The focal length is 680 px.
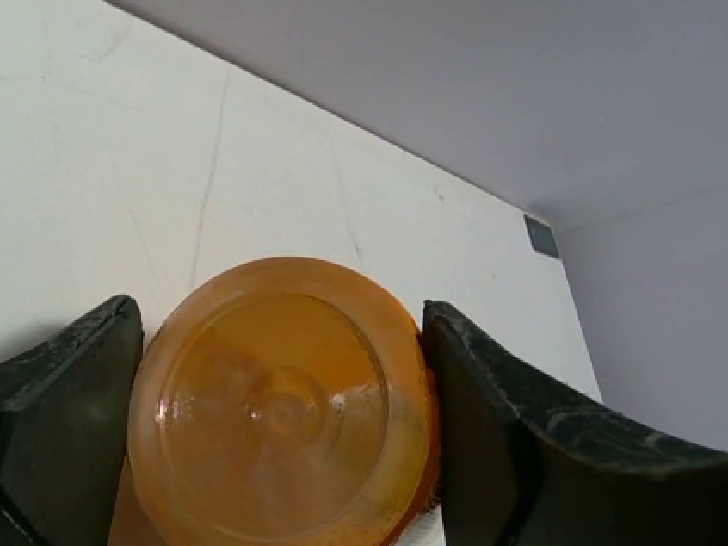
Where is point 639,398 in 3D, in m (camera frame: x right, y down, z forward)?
(0.278, 0.127, 0.715)

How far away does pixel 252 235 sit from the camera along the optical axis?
22.2 centimetres

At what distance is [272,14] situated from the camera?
0.759 ft

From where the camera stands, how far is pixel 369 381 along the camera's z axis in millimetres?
121

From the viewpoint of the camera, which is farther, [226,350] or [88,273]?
[88,273]

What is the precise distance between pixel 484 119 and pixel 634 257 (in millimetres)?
407

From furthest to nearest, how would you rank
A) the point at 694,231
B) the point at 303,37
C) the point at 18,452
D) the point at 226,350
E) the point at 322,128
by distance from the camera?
the point at 694,231 > the point at 322,128 > the point at 303,37 > the point at 226,350 > the point at 18,452

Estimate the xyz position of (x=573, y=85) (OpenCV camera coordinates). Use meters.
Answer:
(0.112, -0.101, 0.366)

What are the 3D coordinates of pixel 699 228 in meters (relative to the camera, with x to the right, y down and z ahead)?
(0.332, -0.045, 0.697)

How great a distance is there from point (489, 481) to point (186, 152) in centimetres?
14.4

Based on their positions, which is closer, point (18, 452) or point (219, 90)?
point (18, 452)

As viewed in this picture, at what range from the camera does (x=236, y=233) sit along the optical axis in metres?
0.215

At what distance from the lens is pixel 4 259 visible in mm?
139

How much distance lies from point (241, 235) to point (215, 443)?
4.27 inches

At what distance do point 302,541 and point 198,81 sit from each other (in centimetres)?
15.7

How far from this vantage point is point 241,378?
0.123 metres

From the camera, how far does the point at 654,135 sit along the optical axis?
487mm

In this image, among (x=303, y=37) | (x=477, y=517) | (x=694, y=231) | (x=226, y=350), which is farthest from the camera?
(x=694, y=231)

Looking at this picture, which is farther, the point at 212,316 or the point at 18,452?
the point at 212,316

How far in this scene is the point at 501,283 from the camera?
18.23 inches

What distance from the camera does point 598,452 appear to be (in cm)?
7.0

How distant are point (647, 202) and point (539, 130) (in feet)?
1.036
